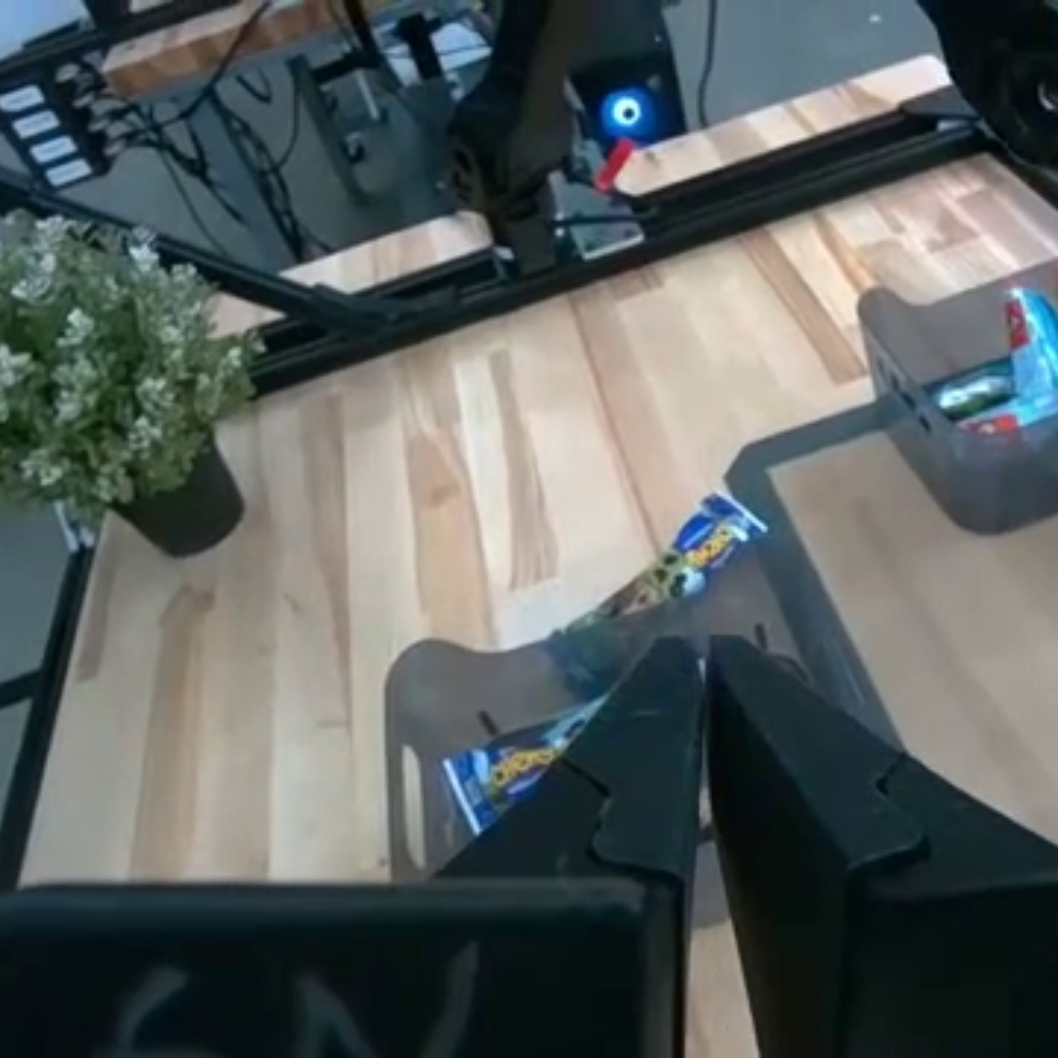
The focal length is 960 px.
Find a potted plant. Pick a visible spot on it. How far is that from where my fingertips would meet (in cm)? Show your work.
Where the fingertips would meet: pixel (716, 683), depth ~ 10.9 cm
Potted plant: pixel (66, 371), depth ~ 49.3 cm
Forward = object depth - fingertip depth = 49.3 - 10.9 = 38.4 cm
Right of the fingertips ~ -30.0 cm
Down from the fingertips ~ -9.5 cm
Total distance = sqrt(forward**2 + right**2 + down**2) = sqrt(38.4**2 + (-30.0)**2 + (-9.5)**2) = 49.6 cm
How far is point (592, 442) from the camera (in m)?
0.624
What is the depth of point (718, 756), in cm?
9.4
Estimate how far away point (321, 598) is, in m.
0.587
